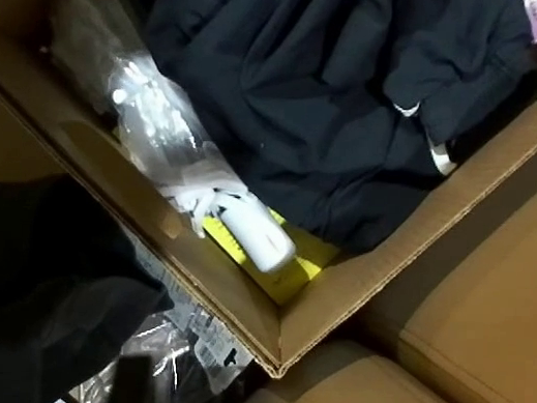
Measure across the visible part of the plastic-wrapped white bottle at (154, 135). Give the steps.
Actual size ≈ 5.5 cm
Edges: (127, 154), (192, 109)
Size in the image = √((192 - 127)² + (154 - 109)²) = 79 px
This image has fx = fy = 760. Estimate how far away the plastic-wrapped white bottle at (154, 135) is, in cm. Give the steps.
Depth = focal length · actual size / size in the image = 760 · 5.5 / 79 = 52.9 cm
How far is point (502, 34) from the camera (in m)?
0.450
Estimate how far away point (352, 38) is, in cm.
43.2
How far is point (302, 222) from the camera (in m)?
0.506
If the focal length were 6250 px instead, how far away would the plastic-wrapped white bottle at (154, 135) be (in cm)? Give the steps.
Depth = focal length · actual size / size in the image = 6250 · 5.5 / 79 = 435.1 cm
